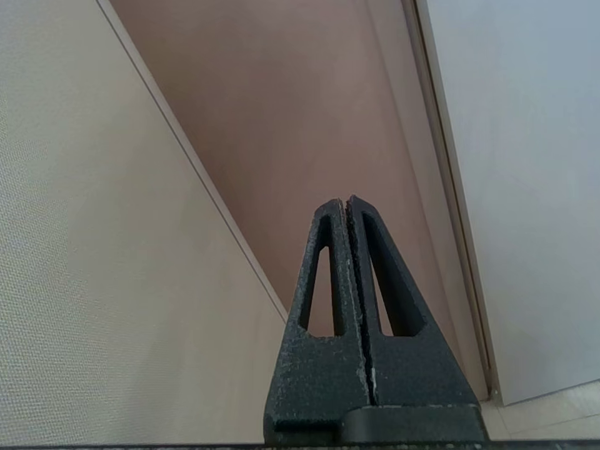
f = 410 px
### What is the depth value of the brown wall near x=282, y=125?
54.4 cm.

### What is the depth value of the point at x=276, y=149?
56.1 cm.

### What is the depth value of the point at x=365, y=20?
47.4 cm.

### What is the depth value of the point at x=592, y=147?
49.6 cm.

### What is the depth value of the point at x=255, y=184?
59.0 cm.

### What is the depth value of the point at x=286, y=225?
62.2 cm.

